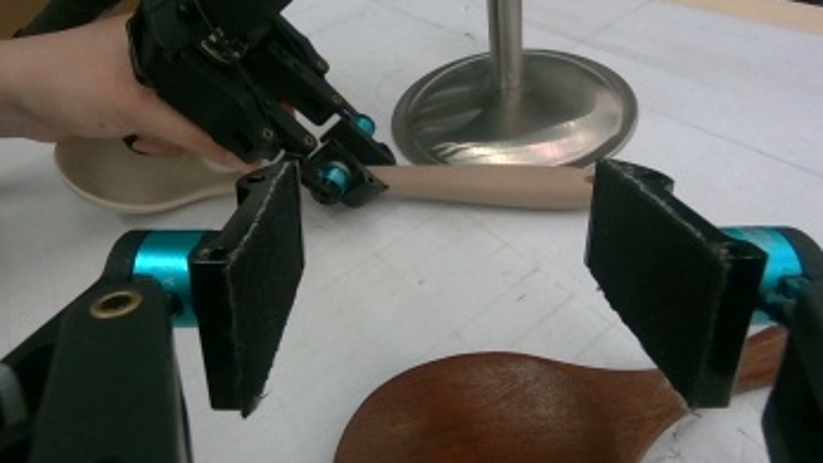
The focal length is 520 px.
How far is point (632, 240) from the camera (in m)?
0.088
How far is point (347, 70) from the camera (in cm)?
40.5
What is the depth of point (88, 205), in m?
0.329
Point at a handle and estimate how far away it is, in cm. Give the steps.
Pixel: (473, 186)
Edge pixels: (480, 206), (481, 166)
Apparent span = sqrt((481 - 480)^2 + (206 - 166)^2) = 40 px
Physical span: about 2.0 cm
Depth = focal length * physical span / apparent span = 520 * 2.0 / 40 = 26.0 cm
